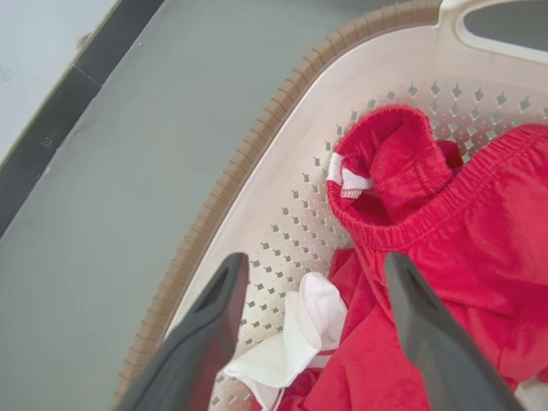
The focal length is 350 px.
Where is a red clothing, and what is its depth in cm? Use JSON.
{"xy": [543, 237], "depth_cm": 17.8}
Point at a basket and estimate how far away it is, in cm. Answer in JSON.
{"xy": [269, 131], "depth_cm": 19.5}
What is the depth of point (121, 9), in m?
0.470
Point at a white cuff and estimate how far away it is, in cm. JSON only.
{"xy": [296, 336], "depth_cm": 24.1}
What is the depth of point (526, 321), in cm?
18.5
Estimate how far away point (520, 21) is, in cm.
35.2
